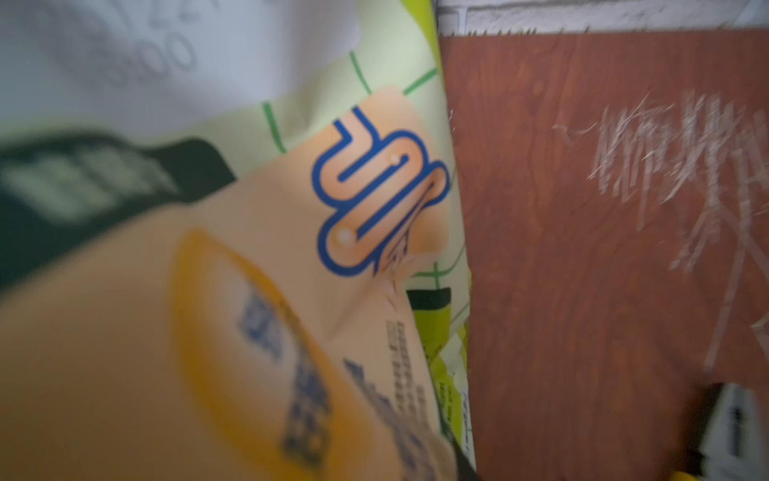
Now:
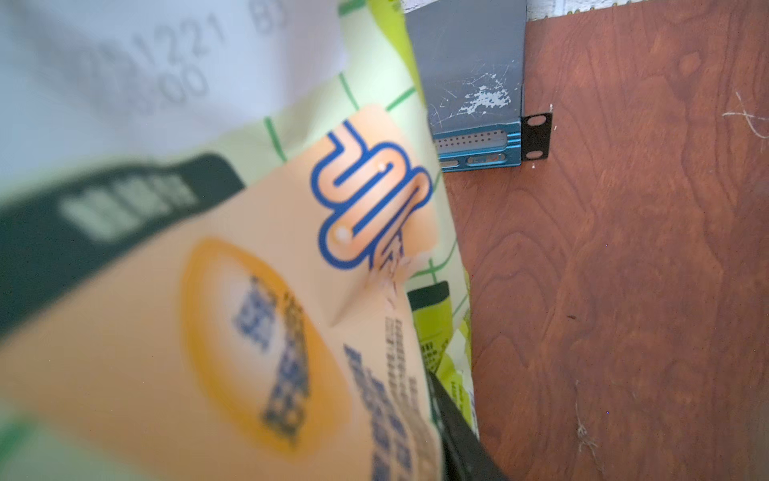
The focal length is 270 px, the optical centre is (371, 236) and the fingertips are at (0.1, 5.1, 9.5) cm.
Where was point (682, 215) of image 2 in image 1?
[524, 195]
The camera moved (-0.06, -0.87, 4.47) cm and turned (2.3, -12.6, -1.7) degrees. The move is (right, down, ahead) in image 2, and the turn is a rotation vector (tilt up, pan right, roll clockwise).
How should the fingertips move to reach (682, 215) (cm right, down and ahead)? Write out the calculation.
Match in image 1: (524, 195)
Lens distortion: small
Corrected for the turn = (524, 195) rotated by (-2.3, 12.6, 1.7) degrees = (615, 206)
Parallax in x = 615 − 682 = -67 px
Pixels from centre = 615 − 371 = 244 px
Depth = (focal length × move right − pixels from centre × move ahead) / parallax = (270 × (-0.06) − 244 × 4.47) / (-67) = (-16.2 − 1090.68) / (-67) = -1106.88 / (-67) = 16.5 cm
Right of the camera ≈ 19.1 cm
Down from the camera ≈ -1.1 cm
From the fingertips = (right, down, depth) − fingertips = (19.1, -1.1, 16.5) − (0.1, 5.1, 9.5) = (19.0, -6.2, 7.0) cm
Is that point where the fingertips would close? no
